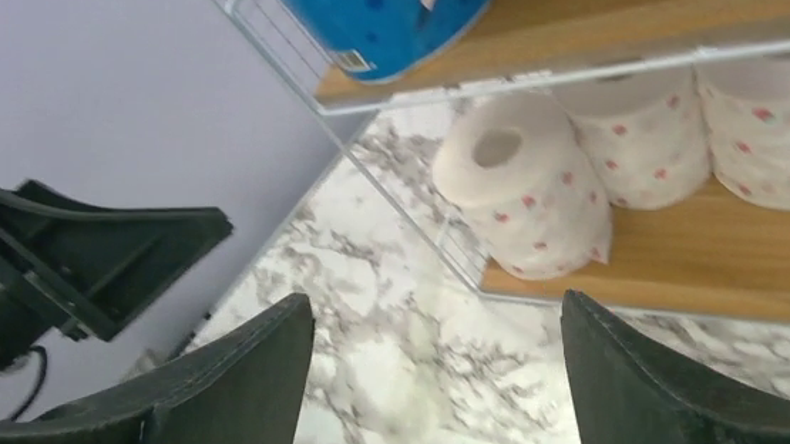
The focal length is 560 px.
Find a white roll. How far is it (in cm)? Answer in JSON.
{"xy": [510, 165], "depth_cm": 39.8}
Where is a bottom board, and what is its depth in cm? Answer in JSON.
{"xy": [719, 256], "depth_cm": 41.0}
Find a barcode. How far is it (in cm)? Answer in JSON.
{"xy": [352, 61], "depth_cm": 28.2}
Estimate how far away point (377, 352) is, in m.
0.535
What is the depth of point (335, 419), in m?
0.517
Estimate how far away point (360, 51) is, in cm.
27.4
